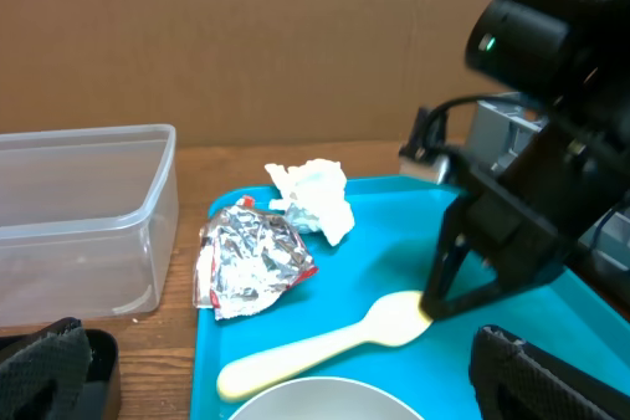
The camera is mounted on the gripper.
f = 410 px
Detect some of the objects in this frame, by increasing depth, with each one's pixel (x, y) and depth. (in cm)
- cream plastic spoon: [394, 319], 29.6 cm
- silver foil wrapper: [247, 257], 32.2 cm
- crumpled white tissue: [313, 193], 39.2 cm

